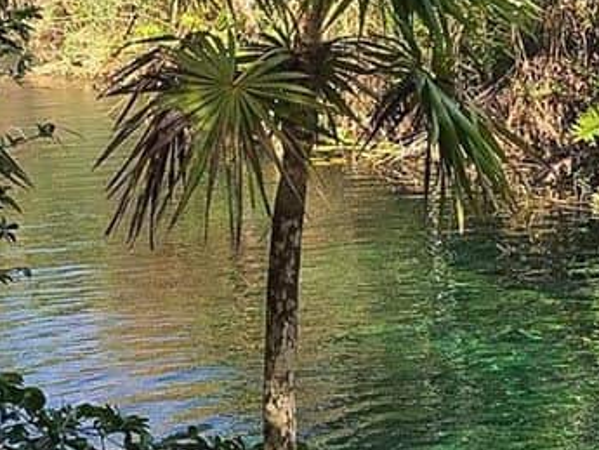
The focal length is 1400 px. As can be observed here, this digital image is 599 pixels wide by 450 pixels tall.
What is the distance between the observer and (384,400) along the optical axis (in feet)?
42.6

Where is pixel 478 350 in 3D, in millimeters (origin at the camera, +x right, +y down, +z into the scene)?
(1880, 1323, 14796)

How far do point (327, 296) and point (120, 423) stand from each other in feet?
37.2

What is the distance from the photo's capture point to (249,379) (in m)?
13.5

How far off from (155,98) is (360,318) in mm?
11288

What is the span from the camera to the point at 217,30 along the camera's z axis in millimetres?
5243

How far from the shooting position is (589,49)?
81.2ft

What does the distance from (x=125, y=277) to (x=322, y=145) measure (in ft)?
43.2

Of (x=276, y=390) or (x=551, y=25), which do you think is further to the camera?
(x=551, y=25)

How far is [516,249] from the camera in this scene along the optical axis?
795 inches

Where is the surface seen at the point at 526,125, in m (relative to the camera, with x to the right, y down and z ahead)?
(4.18, -1.81, 26.15)

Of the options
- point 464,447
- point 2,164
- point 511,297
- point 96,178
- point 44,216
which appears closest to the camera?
point 2,164

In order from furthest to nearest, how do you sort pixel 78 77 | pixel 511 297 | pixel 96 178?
pixel 78 77, pixel 96 178, pixel 511 297

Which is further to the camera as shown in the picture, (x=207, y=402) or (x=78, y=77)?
(x=78, y=77)

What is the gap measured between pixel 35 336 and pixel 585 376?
231 inches

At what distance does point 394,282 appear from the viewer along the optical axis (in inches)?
715

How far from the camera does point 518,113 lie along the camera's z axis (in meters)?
26.1

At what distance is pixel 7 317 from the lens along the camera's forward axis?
16339 mm

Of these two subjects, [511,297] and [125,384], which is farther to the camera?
[511,297]

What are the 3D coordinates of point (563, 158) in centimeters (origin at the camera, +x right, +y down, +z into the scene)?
(470, -116, 2533)

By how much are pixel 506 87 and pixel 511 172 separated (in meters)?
21.2

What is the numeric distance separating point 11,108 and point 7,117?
8.45ft

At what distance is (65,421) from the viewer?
6.34 m
